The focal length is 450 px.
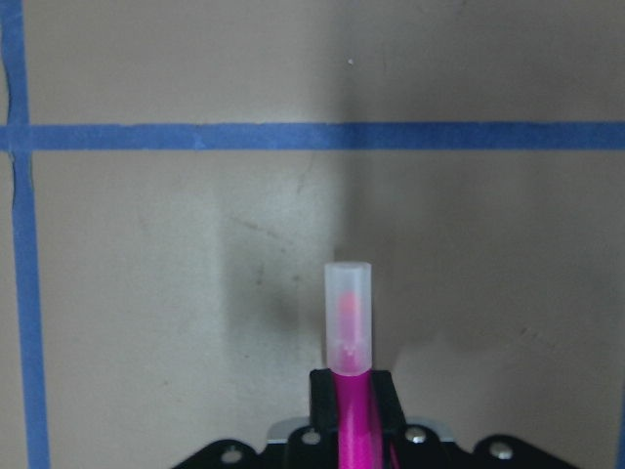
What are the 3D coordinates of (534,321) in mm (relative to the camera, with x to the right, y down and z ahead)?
(84, 34, 175)

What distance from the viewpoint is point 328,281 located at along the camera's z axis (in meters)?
0.156

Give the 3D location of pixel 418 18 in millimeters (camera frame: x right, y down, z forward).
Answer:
(37, -78, 163)

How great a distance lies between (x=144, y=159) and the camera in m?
0.177

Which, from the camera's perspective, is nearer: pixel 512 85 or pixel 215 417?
pixel 512 85

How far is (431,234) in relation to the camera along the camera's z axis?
0.569 ft

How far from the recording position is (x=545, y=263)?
172mm

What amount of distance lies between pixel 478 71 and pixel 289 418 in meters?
0.150

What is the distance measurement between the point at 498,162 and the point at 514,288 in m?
0.049

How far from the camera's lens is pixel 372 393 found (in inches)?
5.55

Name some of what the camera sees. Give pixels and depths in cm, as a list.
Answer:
- pen (350, 333): 15.1 cm

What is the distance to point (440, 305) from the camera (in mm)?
177

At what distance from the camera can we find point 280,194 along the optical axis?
17.6 centimetres

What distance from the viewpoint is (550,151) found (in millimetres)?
167

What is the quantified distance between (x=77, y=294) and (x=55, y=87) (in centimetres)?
8.3

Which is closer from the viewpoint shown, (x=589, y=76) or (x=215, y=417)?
(x=589, y=76)

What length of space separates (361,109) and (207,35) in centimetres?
6.4
